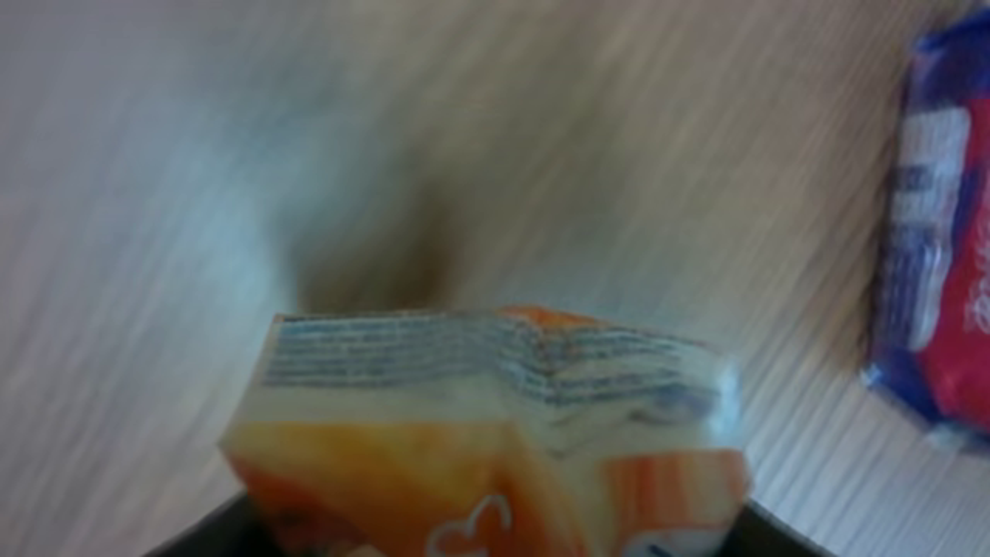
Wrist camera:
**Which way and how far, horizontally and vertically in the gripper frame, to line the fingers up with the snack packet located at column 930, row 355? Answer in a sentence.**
Move 150 millimetres to the right and 24 millimetres down.

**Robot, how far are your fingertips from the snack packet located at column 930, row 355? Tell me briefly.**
Roughly 169 millimetres.

